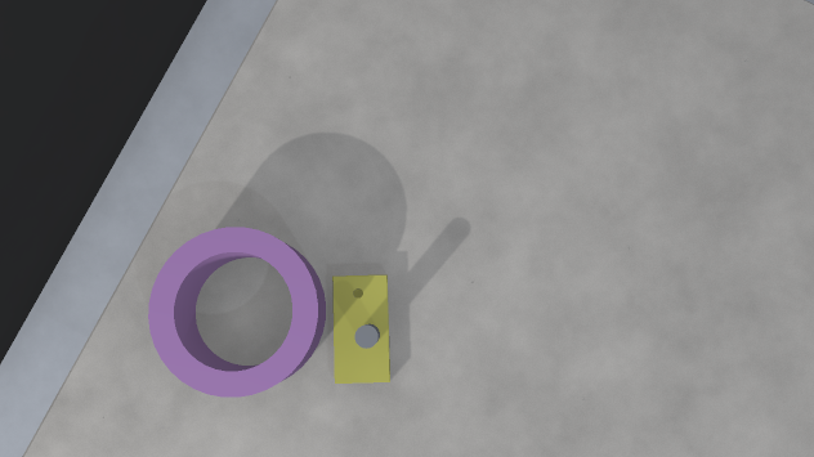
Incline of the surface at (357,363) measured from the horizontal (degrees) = 0
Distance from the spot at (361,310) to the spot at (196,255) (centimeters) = 11.6
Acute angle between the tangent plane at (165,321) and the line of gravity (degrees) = 90
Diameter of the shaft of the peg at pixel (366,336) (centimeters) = 1.5
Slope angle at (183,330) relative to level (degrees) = 89
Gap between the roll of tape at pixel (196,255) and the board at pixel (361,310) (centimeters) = 0.6
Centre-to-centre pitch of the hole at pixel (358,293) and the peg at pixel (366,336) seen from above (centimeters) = 2.9
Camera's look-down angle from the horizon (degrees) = 83
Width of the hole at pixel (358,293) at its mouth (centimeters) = 0.7
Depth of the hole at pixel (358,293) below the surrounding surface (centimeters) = 0.6
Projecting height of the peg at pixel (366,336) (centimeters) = 3.9
